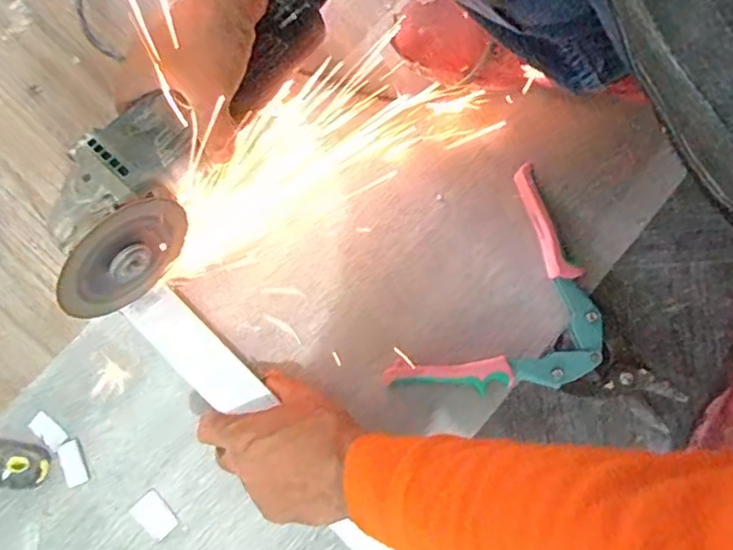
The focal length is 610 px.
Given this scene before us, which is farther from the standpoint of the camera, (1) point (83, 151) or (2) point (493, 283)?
(2) point (493, 283)

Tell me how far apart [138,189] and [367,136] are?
20.6 cm

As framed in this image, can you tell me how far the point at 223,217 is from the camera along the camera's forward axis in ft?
1.537

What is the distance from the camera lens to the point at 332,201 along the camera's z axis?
0.508 meters

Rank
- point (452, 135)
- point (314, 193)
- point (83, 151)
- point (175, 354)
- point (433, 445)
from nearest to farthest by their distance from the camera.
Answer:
point (433, 445) < point (83, 151) < point (175, 354) < point (314, 193) < point (452, 135)

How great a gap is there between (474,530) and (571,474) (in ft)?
0.159

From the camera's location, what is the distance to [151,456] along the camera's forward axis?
49.5 centimetres

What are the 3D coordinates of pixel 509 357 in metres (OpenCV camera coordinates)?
(0.119, 0.068, 0.506)

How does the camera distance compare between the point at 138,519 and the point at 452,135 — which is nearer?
the point at 138,519

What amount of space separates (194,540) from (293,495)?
13.5cm

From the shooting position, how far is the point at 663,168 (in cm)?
53.8

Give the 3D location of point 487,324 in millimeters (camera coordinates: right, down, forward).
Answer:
(102, 42, 514)

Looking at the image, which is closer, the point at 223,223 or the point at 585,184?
the point at 223,223

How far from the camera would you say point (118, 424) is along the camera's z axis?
0.502 meters

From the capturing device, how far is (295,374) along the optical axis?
511 mm

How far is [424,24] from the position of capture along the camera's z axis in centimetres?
52.7

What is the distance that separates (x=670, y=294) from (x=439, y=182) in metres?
0.219

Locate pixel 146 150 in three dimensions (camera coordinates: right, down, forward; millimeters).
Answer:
(-146, -83, 406)

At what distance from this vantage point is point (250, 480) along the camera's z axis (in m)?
0.404

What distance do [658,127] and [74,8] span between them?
544 mm

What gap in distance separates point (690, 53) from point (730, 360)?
43.8 cm

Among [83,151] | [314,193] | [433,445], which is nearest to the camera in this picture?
[433,445]

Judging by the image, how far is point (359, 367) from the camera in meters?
0.510
